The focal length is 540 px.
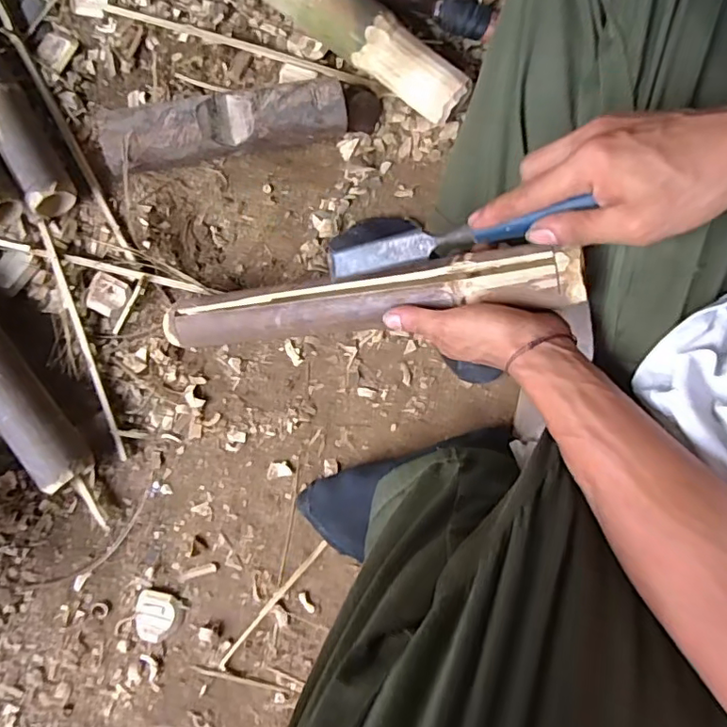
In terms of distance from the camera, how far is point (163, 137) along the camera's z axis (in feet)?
1.787

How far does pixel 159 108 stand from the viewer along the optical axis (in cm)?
54.1

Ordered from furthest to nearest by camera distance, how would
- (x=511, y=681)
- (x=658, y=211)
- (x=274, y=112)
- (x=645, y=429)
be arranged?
(x=274, y=112) → (x=645, y=429) → (x=658, y=211) → (x=511, y=681)

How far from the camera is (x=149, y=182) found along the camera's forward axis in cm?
59.0

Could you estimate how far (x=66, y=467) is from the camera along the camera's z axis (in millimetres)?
509

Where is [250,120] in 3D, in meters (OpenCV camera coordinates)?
(-0.125, -0.268, 0.559)

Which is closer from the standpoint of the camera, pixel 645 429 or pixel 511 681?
pixel 511 681

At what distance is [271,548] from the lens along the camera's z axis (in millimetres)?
588

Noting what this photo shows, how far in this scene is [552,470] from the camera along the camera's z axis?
37.2 centimetres

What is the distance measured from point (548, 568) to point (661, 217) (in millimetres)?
202

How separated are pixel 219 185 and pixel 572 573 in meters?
0.507

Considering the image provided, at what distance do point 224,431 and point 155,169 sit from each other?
1.030ft

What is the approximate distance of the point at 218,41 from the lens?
60.9 centimetres

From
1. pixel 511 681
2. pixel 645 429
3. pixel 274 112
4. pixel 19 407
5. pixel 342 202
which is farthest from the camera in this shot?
pixel 342 202

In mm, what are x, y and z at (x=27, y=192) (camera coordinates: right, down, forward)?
(-356, -181, 516)

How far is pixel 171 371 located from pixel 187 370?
0.018 metres

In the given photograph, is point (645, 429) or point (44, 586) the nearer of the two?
point (645, 429)

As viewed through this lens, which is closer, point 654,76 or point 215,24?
point 654,76

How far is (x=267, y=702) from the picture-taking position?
23.15 inches

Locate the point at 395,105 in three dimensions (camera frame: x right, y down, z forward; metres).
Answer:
(0.037, -0.314, 0.636)

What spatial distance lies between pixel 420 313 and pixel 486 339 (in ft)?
0.182

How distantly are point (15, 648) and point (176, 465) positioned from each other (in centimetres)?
24.1

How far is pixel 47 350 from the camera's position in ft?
1.806
